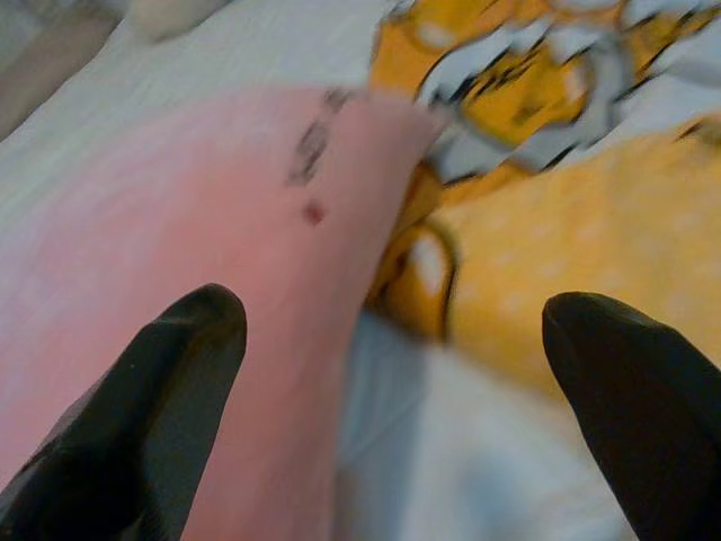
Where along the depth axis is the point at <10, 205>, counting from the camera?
It's 62.7cm away.
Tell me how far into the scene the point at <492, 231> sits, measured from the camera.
Its depth is about 23.3cm.
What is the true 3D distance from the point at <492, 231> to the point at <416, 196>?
Best guess: 9.0cm.
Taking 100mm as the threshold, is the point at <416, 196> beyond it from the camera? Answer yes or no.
Yes.
